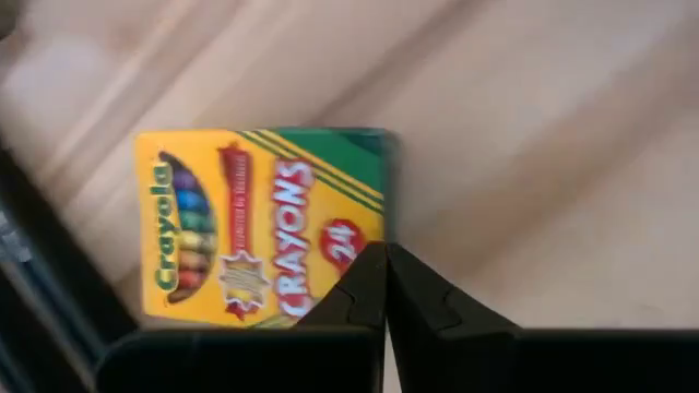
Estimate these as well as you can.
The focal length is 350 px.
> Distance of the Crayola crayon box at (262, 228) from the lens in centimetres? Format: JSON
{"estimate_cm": 13.0}
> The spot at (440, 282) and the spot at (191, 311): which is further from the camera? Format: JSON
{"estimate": "spot at (191, 311)"}
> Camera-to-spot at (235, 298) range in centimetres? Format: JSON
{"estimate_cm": 13.6}
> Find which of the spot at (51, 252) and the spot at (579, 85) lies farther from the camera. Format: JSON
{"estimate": "spot at (51, 252)"}
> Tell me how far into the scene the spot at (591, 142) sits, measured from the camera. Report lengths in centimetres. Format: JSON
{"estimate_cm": 11.8}
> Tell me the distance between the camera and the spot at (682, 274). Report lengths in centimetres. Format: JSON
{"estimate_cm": 11.6}
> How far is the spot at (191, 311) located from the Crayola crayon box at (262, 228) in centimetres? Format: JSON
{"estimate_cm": 4.8}
